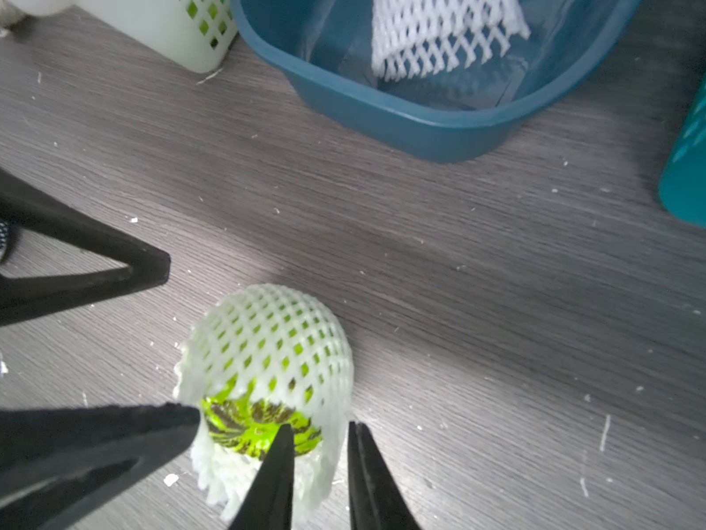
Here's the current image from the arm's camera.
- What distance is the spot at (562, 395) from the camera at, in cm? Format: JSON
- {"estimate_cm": 15.4}
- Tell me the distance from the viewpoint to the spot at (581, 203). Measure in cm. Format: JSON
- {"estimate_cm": 15.9}
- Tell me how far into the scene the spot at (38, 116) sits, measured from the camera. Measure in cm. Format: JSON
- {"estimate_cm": 25.0}
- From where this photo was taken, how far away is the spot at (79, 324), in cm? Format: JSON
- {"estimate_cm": 22.0}
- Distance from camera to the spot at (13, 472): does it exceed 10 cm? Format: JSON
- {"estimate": false}
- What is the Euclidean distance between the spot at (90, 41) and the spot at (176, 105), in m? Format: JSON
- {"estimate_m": 0.121}
